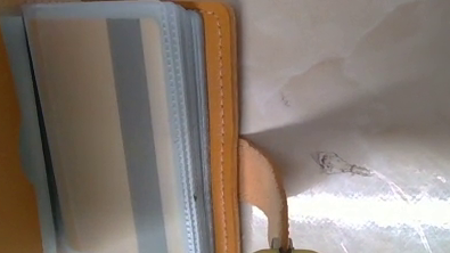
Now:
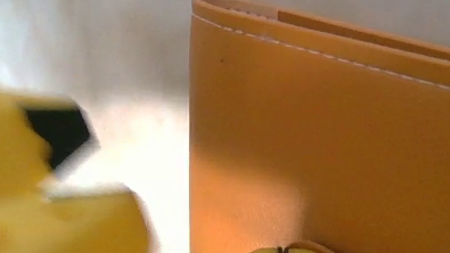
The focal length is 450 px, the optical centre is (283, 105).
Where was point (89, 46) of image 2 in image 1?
out of view
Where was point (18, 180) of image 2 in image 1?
out of view
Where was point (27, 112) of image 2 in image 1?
out of view
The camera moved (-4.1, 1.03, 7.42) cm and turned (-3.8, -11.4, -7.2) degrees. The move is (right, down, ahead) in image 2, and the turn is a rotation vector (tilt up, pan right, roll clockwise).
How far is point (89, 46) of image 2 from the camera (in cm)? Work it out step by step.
Match in image 1: out of view, so can't triangulate
Estimated depth ≈ 15.6 cm
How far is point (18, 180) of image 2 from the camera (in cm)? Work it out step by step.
Match in image 1: out of view, so can't triangulate
Estimated depth ≈ 12.5 cm
